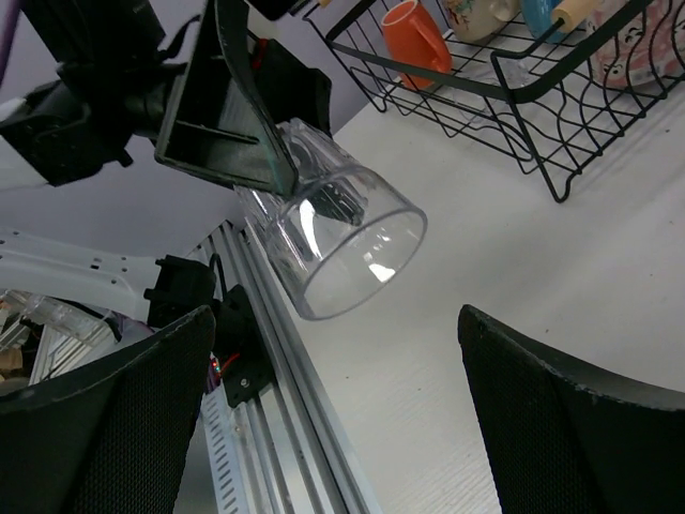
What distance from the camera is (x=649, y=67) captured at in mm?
394

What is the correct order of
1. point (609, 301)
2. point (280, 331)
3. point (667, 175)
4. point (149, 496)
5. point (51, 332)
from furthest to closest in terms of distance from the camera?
point (51, 332) → point (280, 331) → point (667, 175) → point (609, 301) → point (149, 496)

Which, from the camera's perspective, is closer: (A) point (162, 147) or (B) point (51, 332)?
(A) point (162, 147)

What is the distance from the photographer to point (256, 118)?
21.3cm

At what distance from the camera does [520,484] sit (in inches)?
3.91

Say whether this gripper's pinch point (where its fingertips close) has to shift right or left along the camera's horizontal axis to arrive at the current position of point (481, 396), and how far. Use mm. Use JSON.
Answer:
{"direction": "right", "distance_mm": 44}

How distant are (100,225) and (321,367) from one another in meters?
0.521

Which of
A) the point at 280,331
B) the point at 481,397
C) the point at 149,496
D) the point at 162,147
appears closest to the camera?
the point at 149,496

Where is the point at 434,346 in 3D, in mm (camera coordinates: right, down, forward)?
(91, 86, 409)

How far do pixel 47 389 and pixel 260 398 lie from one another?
44.9 centimetres

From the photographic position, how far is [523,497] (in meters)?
0.097

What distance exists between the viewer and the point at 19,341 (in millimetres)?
1166

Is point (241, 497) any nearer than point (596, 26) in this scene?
No

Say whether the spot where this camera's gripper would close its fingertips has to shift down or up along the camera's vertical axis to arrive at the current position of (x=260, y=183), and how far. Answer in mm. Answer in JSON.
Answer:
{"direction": "up", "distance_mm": 58}

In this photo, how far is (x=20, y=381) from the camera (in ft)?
3.510

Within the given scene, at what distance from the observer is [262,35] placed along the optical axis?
27.1 cm

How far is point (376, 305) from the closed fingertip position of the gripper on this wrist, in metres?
0.338

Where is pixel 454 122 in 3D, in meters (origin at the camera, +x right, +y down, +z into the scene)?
(0.160, -0.191, 0.589)

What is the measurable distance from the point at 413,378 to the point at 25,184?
0.376 meters

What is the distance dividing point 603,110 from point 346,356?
0.382m

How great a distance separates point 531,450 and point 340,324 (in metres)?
0.407

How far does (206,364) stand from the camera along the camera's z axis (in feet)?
0.459

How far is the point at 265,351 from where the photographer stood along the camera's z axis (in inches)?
21.25

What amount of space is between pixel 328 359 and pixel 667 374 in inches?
12.20

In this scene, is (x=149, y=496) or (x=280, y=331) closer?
(x=149, y=496)

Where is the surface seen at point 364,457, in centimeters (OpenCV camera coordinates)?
(2.2, 18.5, 38.6)

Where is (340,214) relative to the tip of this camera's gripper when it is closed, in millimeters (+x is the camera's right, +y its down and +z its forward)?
(2, -40, 40)
